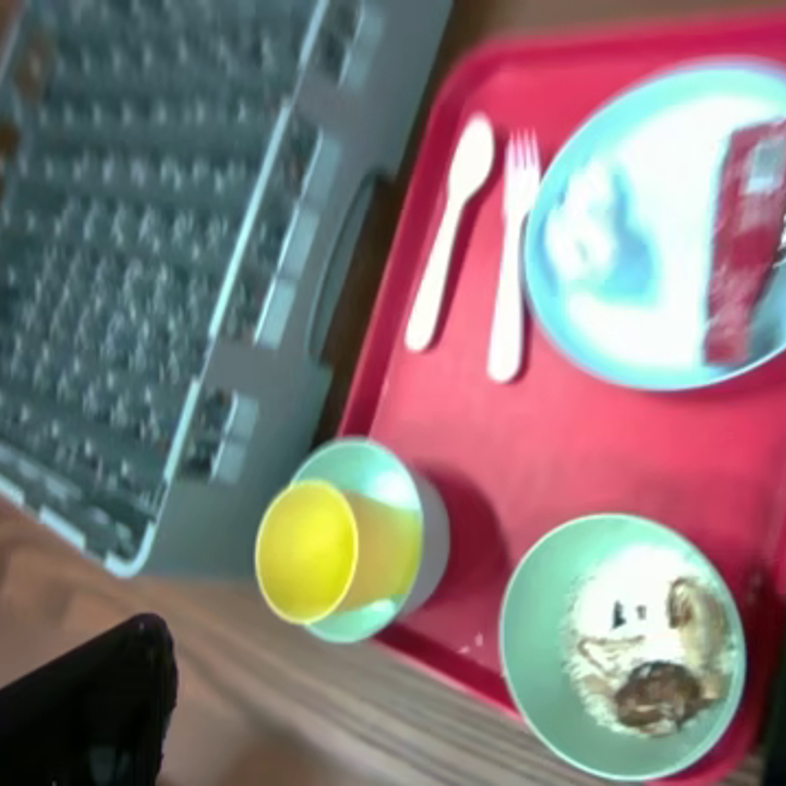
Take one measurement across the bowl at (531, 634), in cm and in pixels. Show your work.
True size: about 11.8 cm
Opposite edges: (504, 671), (740, 624)
Size in pixels = sqrt((740 - 504)^2 + (671 - 624)^2) = 241 px
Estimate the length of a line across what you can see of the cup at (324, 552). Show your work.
True size: about 9.4 cm
Opposite edges: (256, 552), (420, 552)
Size in pixels = 420 - 256 = 164 px
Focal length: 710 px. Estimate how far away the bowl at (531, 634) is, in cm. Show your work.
Distance = focal length * true size / size in pixels = 710 * 11.8 / 241 = 34.8 cm
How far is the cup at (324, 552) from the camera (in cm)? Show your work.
Distance = focal length * true size / size in pixels = 710 * 9.4 / 164 = 40.7 cm
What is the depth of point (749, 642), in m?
0.339
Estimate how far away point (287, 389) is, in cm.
49.3
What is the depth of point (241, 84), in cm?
57.5
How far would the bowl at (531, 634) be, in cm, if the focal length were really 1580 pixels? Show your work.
Distance = focal length * true size / size in pixels = 1580 * 11.8 / 241 = 77.4 cm
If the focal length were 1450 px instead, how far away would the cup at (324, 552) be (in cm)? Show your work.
Distance = focal length * true size / size in pixels = 1450 * 9.4 / 164 = 83.1 cm
